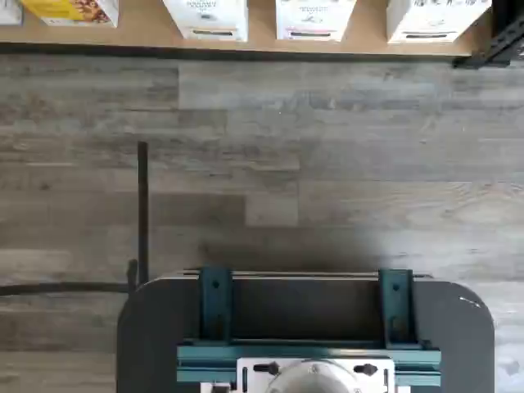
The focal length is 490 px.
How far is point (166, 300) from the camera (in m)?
0.658
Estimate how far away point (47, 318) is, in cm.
99.9
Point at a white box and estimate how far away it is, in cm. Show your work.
Pixel: (415, 20)
Edge pixels: (386, 21), (474, 21)
Span in pixels = 474 - 386 = 88 px
Real span ~ 14.6 cm
Distance from the camera = focal length * real span / span in pixels = 490 * 14.6 / 88 = 81.3 cm
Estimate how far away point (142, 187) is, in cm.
99.9
